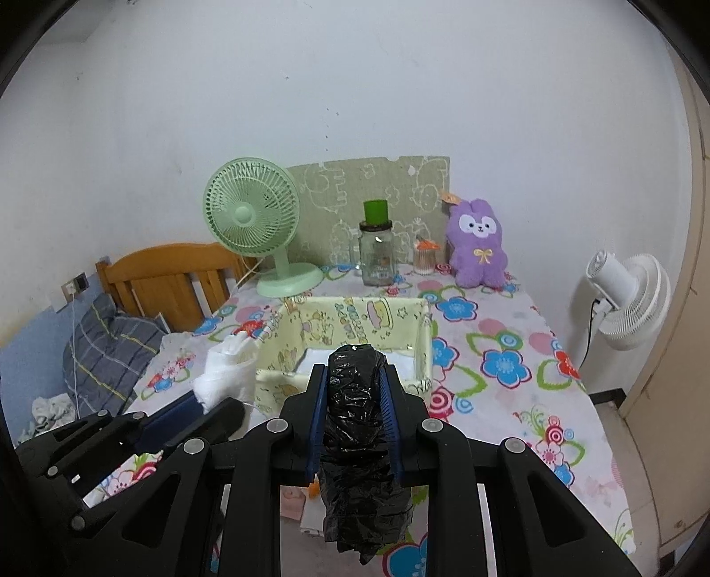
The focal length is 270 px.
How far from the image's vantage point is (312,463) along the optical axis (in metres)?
0.068

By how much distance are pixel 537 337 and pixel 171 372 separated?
651 millimetres

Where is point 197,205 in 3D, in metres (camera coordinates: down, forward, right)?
(-0.311, 0.723, -0.491)

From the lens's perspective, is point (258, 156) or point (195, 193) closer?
point (258, 156)

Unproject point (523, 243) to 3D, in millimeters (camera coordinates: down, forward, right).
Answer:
(-168, 632, 469)

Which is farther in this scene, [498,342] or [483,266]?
[483,266]

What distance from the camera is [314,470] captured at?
6.9 centimetres

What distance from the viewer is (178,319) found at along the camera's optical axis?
0.944 m

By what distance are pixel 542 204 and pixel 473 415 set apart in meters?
0.609

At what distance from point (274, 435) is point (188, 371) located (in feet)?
1.419

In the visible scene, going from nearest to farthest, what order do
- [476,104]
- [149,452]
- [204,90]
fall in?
[149,452] → [476,104] → [204,90]

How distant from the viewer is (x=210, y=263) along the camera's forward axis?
2.564ft

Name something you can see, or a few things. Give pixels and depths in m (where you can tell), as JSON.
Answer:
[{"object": "white fan", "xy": [630, 302]}, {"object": "floral cloth", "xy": [502, 369], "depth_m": 0.347}, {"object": "crumpled black plastic bag", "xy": [360, 426], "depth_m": 0.113}]

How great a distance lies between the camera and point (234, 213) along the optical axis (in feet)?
1.570

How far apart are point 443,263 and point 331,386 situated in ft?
2.128

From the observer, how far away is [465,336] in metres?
0.424

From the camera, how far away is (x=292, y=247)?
2.486 feet

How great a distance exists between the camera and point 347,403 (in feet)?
0.372
